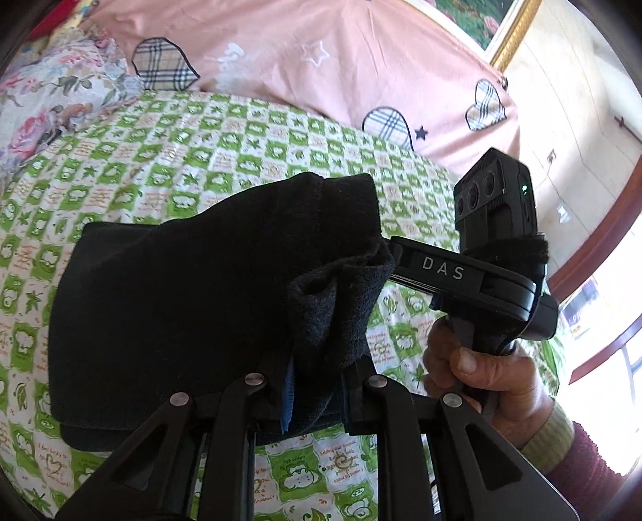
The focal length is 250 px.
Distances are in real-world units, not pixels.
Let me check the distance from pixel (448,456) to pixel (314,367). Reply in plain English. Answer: The estimated distance from pixel (314,367) to pixel (448,456) is 6.1cm.
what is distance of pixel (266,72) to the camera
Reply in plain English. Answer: Pixel (266,72) appears at a camera distance of 37.1cm.
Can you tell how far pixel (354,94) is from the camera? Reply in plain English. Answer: The range from the camera to pixel (354,94) is 45.0cm.
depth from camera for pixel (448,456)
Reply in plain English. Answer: The camera sees pixel (448,456) at a depth of 4.4cm.
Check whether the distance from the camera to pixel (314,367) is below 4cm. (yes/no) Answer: No
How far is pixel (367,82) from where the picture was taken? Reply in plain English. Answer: Measured from the camera, pixel (367,82) is 43.0cm away.
